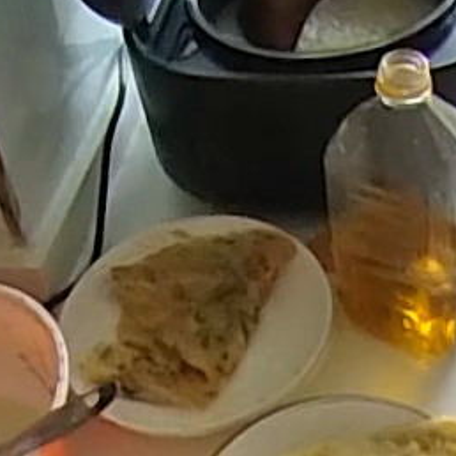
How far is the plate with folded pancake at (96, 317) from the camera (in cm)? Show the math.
Edges: (59, 325), (331, 325)
Physical size: about 18.2 cm
Apparent size = 331 - 59 = 272 px
Focal length: about 990 px
Depth = focal length * physical size / apparent size = 990 * 18.2 / 272 = 66.2 cm
